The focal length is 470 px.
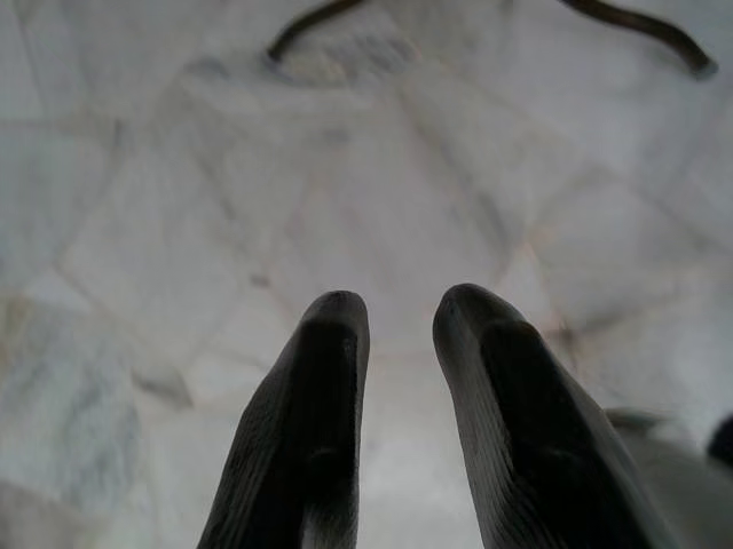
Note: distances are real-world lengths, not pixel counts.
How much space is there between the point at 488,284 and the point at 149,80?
0.69m

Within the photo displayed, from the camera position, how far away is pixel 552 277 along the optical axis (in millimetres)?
663

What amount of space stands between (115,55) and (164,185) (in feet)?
0.87

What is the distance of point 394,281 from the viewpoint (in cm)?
70.7

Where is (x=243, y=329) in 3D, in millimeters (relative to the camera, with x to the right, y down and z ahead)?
(-205, 91, 759)

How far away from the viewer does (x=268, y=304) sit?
75.2cm

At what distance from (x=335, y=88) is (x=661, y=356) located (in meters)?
0.64

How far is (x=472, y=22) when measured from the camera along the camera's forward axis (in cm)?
77.2

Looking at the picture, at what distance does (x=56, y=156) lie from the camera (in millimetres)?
851

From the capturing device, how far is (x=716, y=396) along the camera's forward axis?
0.61m

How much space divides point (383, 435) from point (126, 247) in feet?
1.80

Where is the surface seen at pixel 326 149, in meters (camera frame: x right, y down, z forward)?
(-0.069, -0.208, 0.768)

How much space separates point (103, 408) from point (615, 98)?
0.99 metres

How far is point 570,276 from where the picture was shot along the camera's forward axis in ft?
2.16

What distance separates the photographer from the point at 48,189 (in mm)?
852

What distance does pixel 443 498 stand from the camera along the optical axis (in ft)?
2.18

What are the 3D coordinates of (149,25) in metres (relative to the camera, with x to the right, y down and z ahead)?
(-0.394, -0.449, 0.828)

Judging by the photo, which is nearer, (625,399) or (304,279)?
(625,399)

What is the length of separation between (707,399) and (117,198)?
975 millimetres

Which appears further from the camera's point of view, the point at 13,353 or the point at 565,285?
the point at 13,353
